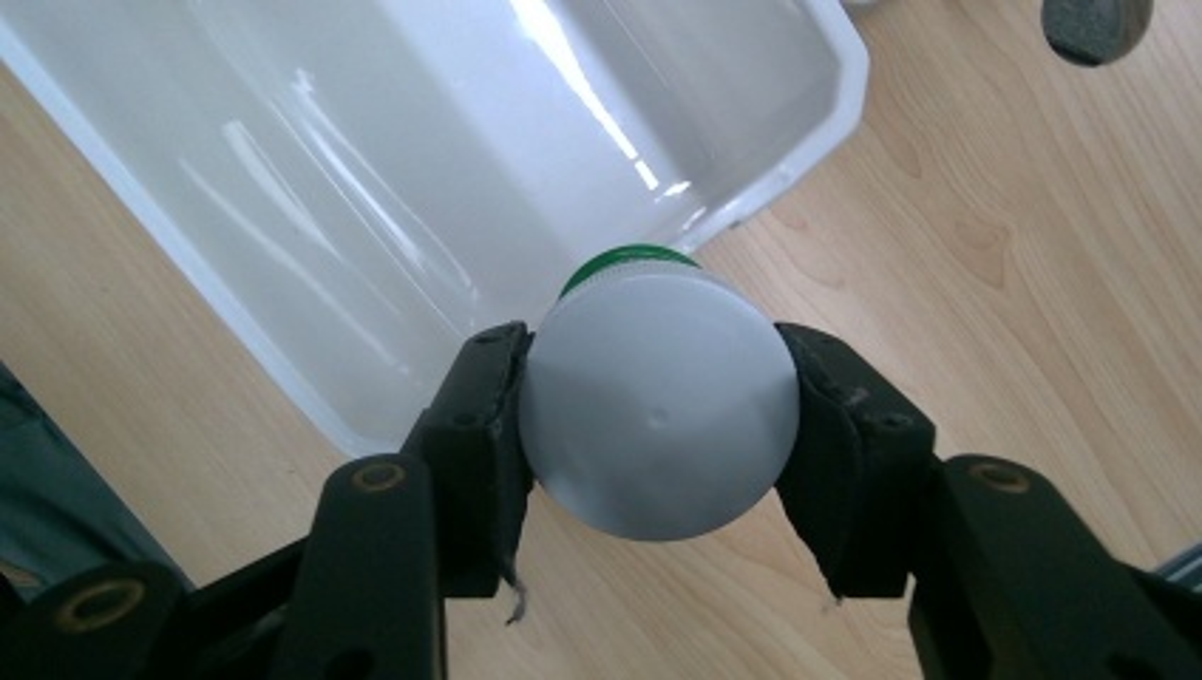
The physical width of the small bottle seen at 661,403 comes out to 0.039 meters.
